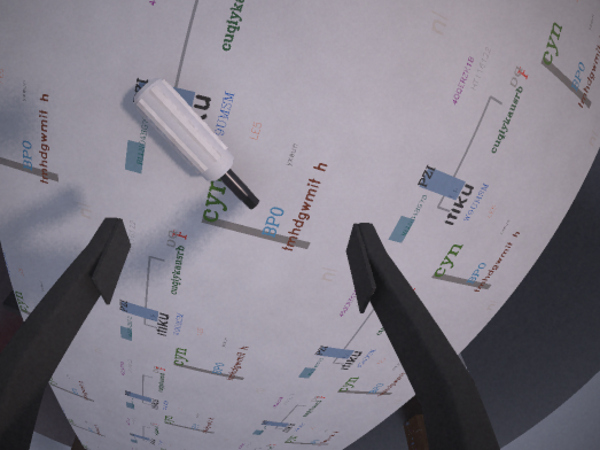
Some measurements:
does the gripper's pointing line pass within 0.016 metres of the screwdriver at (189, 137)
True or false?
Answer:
false
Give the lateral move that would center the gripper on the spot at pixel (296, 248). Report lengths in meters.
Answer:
right 0.039 metres
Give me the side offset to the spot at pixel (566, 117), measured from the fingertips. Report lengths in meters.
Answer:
right 0.272 metres
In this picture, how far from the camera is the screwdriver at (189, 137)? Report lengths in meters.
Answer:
0.185 metres
